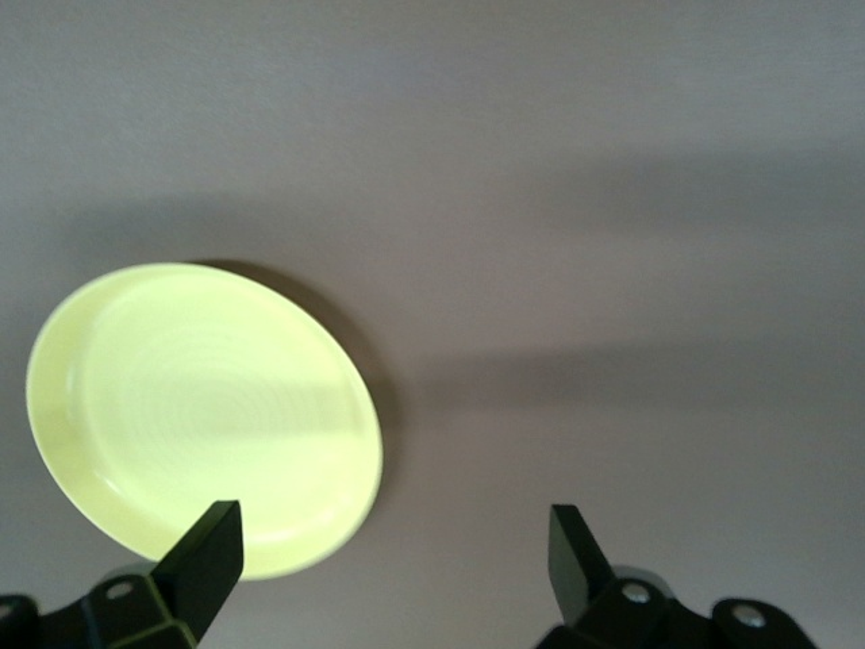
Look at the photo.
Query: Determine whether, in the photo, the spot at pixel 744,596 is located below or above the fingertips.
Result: below
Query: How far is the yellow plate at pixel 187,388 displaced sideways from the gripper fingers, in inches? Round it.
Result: left by 5 inches
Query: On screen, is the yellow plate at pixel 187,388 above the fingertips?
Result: yes
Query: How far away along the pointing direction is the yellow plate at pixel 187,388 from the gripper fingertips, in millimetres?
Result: 113 millimetres
